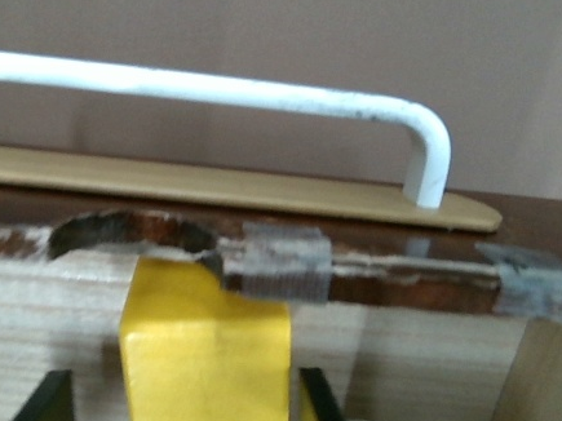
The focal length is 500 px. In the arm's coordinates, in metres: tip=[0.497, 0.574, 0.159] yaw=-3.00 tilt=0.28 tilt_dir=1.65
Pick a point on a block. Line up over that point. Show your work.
Block: at (207, 363)
Where the gripper would land: (186, 386)
Offset right in the picture ≈ 0.008 m
Offset up in the picture ≈ 0.020 m
Picture right, in the arm's axes = (cos(yaw), sin(yaw)) = (cos(-3.00), sin(-3.00)) = (-0.990, -0.141)
Picture up, in the arm's axes = (-sin(yaw), cos(yaw)) = (0.141, -0.990)
Move = offset right × picture right + offset up × picture up = 0.008 × (-0.990, -0.141) + 0.020 × (0.141, -0.990) = (-0.005, -0.021) m
Target = tip + move = (0.497, 0.574) + (-0.005, -0.021) = (0.492, 0.553) m
Distance to move = √((-0.005)² + (-0.021)²) = 0.022 m
Already lined up (within 0.02 m)? 0.022 ≥ 0.02, so no
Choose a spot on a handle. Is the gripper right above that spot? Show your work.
Handle: at (166, 88)
Where the gripper would land: (186, 386)
Offset right in the picture ≈ -0.003 m
Offset up in the picture ≈ 0.095 m
Picture right, in the arm's axes = (cos(yaw), sin(yaw)) = (cos(-3.00), sin(-3.00)) = (-0.990, -0.141)
Picture up, in the arm's axes = (-sin(yaw), cos(yaw)) = (0.141, -0.990)
Move = offset right × picture right + offset up × picture up = -0.003 × (-0.990, -0.141) + 0.095 × (0.141, -0.990) = (0.016, -0.094) m
Target = tip + move = (0.497, 0.574) + (0.016, -0.094) = (0.513, 0.480) m
Distance to move = √(0.016² + (-0.094)²) = 0.095 m
Lined up (within 0.02 m)? 0.095 ≥ 0.02, so no
